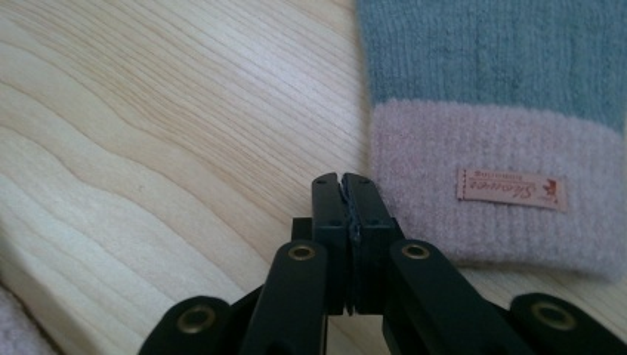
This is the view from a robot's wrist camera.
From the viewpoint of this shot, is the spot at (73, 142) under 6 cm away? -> no
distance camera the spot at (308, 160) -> roughly 12.0 cm
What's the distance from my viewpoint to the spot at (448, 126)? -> roughly 10.8 cm
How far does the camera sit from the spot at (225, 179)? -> roughly 11.9 cm
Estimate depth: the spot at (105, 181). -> roughly 12.0 cm
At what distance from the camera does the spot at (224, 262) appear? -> roughly 11.3 cm
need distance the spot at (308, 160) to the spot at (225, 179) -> roughly 3.2 cm
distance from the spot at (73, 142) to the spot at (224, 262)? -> roughly 7.7 cm
